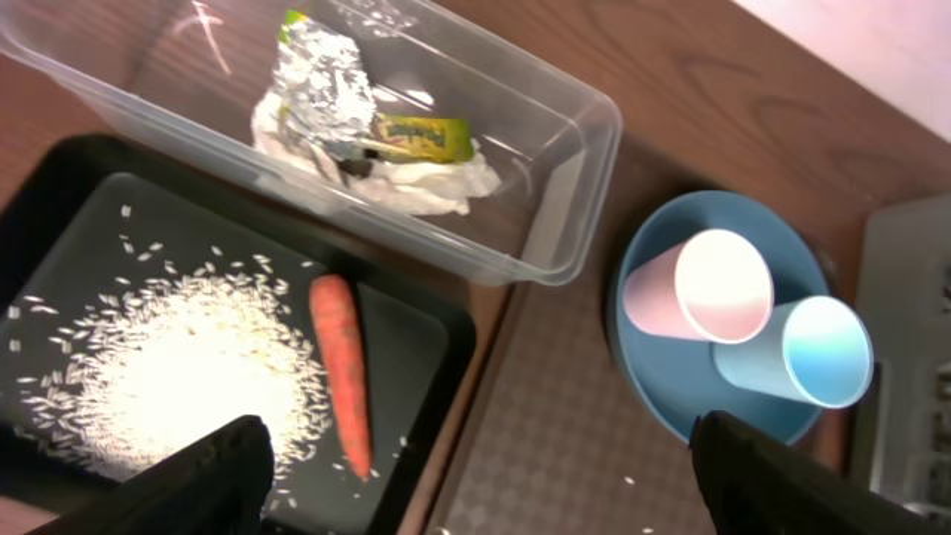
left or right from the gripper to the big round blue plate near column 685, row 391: right
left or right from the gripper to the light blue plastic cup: right
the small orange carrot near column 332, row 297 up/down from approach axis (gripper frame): 7.9 cm down
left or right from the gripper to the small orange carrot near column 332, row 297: left
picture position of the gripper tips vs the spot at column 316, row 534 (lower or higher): higher
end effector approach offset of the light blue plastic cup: 22.6 cm
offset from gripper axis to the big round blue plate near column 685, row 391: 16.8 cm to the right; 19.0 cm down
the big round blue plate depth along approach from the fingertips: 23.7 cm
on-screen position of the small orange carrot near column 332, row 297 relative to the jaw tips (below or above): above
